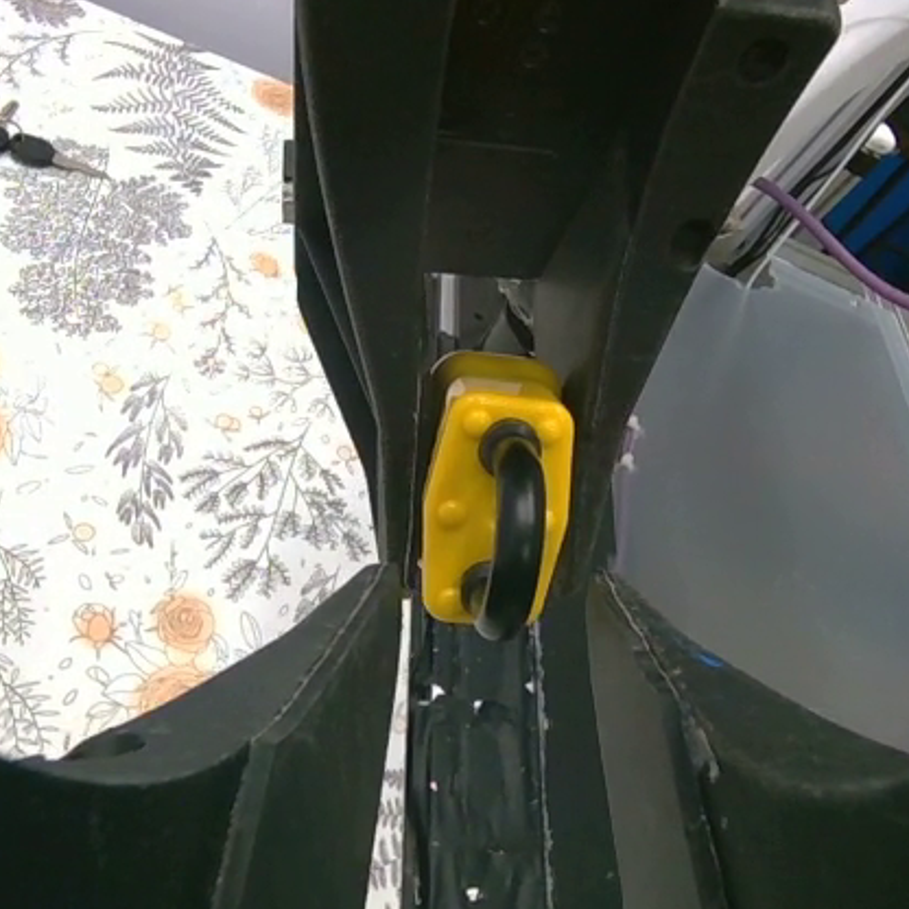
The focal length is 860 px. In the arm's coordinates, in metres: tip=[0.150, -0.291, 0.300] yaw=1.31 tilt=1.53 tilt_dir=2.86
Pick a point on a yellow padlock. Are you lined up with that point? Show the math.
Yellow padlock: pixel (505, 407)
Going straight down, the gripper lands at: (492, 585)
Gap right in the picture ≈ -0.006 m
Gap up in the picture ≈ 0.024 m
Picture right, in the arm's axes = (cos(yaw), sin(yaw)) = (cos(1.31), sin(1.31)) = (0.258, 0.966)
Picture up, in the arm's axes = (-sin(yaw), cos(yaw)) = (-0.966, 0.258)
Move = gap right · picture right + gap up · picture up = -0.006 · (0.258, 0.966) + 0.024 · (-0.966, 0.258) = (-0.025, 0.000) m
Goal = tip + move = (0.150, -0.291) + (-0.025, 0.000) = (0.125, -0.291) m
Distance to move = √((-0.025)² + 0.000²) = 0.025 m
Lined up (within 0.02 m)? 0.025 ≥ 0.02, so no
